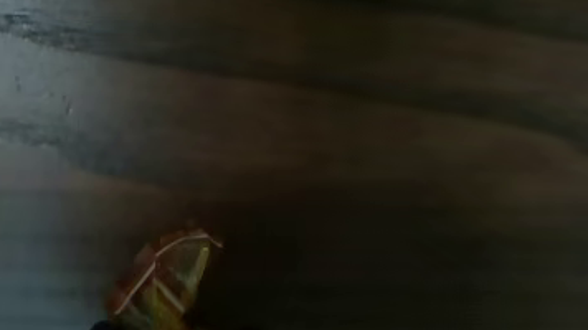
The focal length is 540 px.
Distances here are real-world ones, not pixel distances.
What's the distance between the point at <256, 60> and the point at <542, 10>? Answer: 2 inches
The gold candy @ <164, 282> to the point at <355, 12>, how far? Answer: 2 inches
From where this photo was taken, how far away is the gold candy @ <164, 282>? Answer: 4 inches
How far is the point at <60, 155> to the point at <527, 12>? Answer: 3 inches
